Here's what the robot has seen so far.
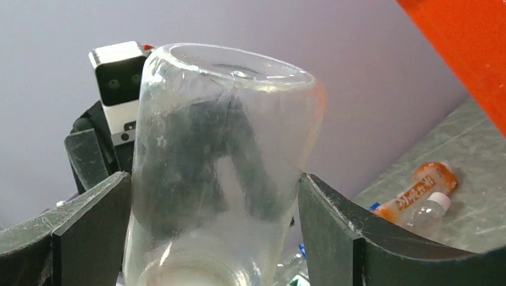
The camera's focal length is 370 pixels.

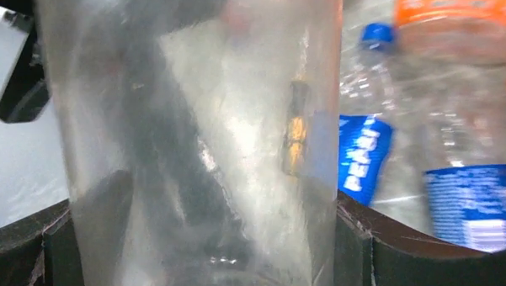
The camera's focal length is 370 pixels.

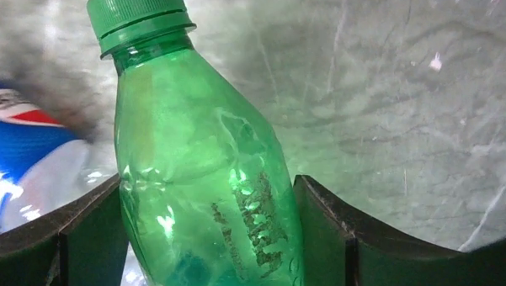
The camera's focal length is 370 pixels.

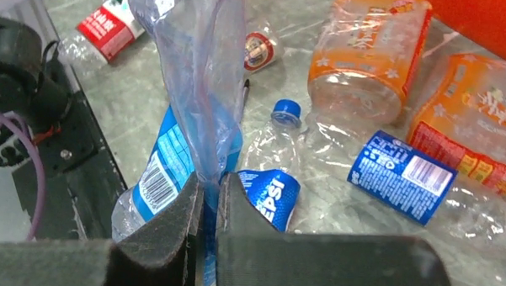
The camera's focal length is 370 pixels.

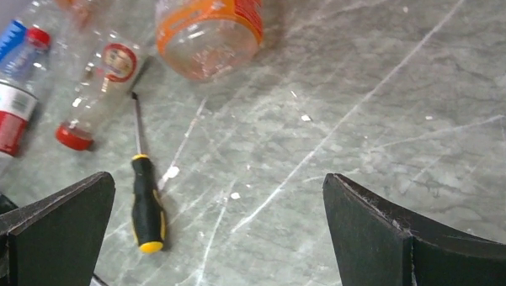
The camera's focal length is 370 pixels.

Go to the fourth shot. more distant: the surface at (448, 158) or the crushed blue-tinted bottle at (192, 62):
the surface at (448, 158)
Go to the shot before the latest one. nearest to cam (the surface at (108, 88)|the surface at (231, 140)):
the surface at (231, 140)
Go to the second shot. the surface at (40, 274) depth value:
7.7 cm
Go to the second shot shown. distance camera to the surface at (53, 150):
53.6 cm
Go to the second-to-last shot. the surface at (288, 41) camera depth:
48.2 cm
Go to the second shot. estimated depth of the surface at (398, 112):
35.3 cm
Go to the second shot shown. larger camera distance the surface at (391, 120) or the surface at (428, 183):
the surface at (391, 120)
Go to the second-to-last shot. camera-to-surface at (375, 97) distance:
35.1 cm
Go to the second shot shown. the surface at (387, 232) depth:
8.6 cm
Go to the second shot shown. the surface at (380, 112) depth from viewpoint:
36.0 cm
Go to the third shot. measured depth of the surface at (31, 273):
6.7 cm
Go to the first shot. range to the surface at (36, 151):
71.9 cm
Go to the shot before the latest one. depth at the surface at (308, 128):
41.4 cm
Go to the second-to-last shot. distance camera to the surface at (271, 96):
44.9 cm
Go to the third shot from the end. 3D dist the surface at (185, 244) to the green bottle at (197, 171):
2.2 cm
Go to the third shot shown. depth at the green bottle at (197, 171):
10.5 cm
